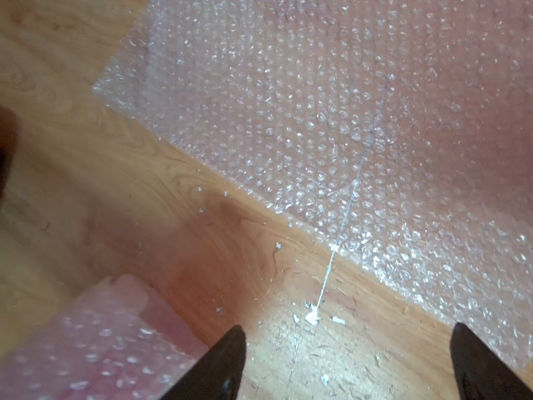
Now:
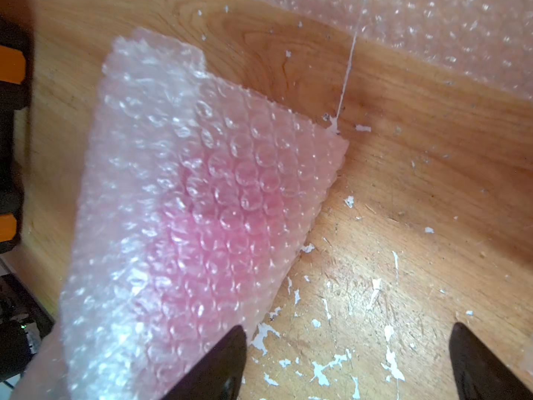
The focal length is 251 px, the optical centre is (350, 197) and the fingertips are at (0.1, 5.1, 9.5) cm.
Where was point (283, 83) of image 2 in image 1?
[272, 268]
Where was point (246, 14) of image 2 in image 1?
[243, 204]
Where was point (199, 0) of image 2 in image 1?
[199, 178]
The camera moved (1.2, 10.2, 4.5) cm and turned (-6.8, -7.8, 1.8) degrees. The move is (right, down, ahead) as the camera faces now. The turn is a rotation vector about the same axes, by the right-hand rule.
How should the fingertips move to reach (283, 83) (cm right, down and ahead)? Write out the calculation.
Same point in image 1: (272, 268)
Lens distortion: small, but non-square pixels can throw off triangulation
Depth by eye ≈ 16.9 cm
Right of the camera ≈ -4.6 cm
Down from the camera ≈ -7.2 cm
From the fingertips = (right, down, depth) − fingertips = (-4.6, -7.2, 16.9) − (0.1, 5.1, 9.5) = (-4.7, -12.3, 7.4) cm
Between the fingers? no
